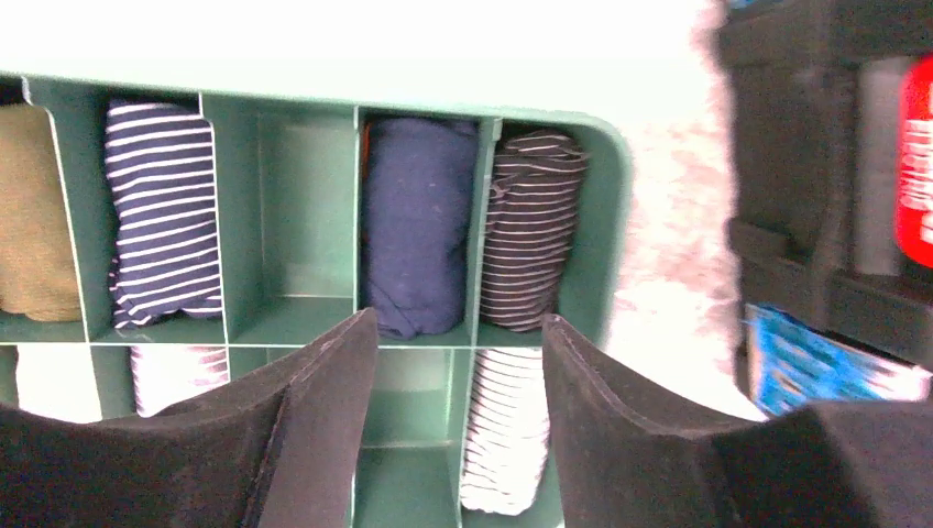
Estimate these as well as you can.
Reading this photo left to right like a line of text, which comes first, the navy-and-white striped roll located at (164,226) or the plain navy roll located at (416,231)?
the navy-and-white striped roll

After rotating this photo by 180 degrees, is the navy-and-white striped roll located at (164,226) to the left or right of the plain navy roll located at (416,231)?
right

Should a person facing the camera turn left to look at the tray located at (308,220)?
no

